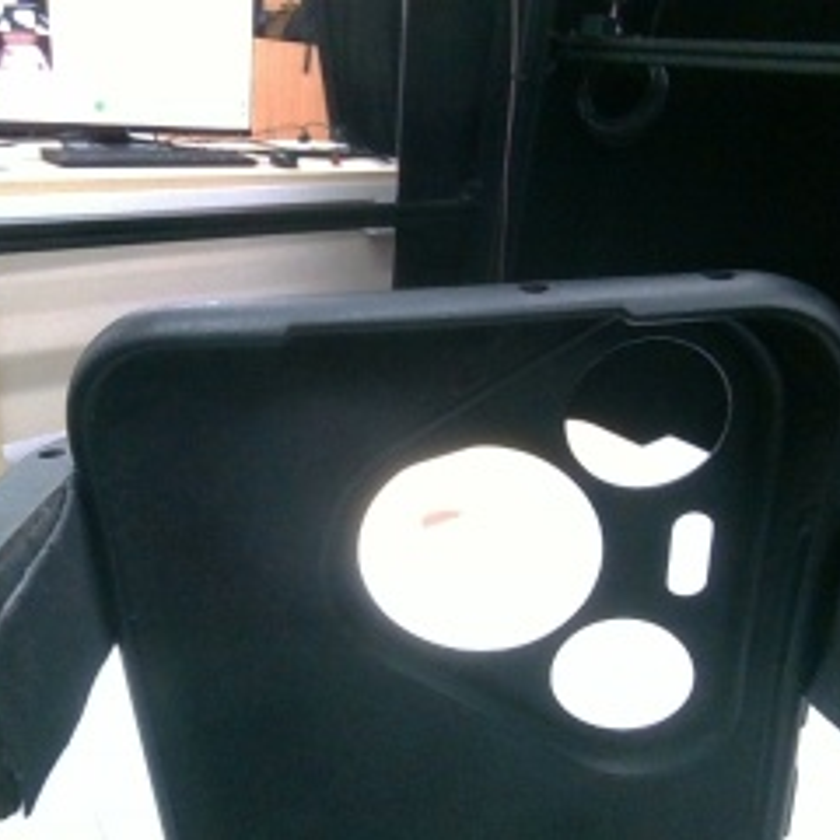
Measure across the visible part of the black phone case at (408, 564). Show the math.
Actual size ~ 7.8 cm
Opposite edges: (110, 573), (827, 552)
Size in pixels = sqrt((827 - 110)**2 + (573 - 552)**2) = 717 px
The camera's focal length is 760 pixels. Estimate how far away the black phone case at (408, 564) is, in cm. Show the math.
Depth = focal length * actual size / size in pixels = 760 * 7.8 / 717 = 8.3 cm
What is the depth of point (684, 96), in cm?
133.1
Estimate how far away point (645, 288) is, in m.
0.08
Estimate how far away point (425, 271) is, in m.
1.49
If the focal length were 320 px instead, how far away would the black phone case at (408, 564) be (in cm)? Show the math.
Depth = focal length * actual size / size in pixels = 320 * 7.8 / 717 = 3.5 cm
